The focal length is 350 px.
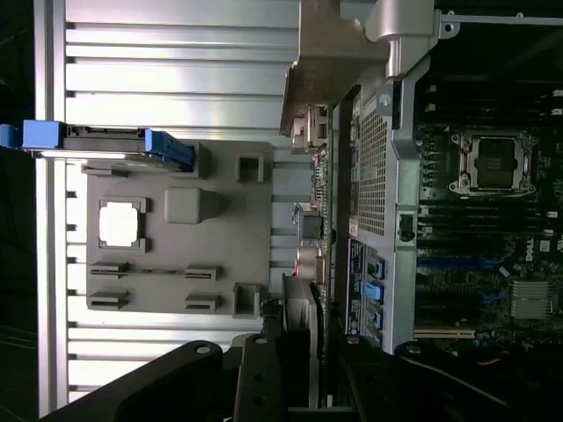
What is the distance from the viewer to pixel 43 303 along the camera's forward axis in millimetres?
420

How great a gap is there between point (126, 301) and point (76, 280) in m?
0.07

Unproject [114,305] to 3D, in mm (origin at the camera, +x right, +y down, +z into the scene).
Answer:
(-188, 102, 390)

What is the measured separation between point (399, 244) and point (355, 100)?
0.642 feet

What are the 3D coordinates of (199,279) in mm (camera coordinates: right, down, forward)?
(-92, 72, 391)

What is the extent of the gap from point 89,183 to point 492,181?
0.47m

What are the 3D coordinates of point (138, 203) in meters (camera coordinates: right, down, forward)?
(-0.163, -0.014, 0.397)

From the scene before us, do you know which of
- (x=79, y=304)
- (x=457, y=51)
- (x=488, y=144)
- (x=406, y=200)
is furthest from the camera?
(x=79, y=304)

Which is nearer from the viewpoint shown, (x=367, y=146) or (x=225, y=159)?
(x=367, y=146)

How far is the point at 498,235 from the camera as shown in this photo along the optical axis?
401mm

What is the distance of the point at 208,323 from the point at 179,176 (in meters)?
0.18

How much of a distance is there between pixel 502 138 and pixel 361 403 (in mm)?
418

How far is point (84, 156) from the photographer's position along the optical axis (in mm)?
265

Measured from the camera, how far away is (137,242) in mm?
398

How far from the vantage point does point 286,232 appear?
41.8 centimetres

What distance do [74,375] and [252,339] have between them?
0.43 m

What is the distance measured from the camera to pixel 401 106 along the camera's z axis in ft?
0.86

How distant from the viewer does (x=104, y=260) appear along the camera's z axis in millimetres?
407

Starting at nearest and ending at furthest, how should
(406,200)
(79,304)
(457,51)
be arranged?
(406,200), (457,51), (79,304)

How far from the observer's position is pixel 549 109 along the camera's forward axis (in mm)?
389

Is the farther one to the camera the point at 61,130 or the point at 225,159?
the point at 225,159

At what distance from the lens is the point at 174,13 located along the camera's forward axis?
40.5cm

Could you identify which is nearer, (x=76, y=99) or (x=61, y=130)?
(x=61, y=130)
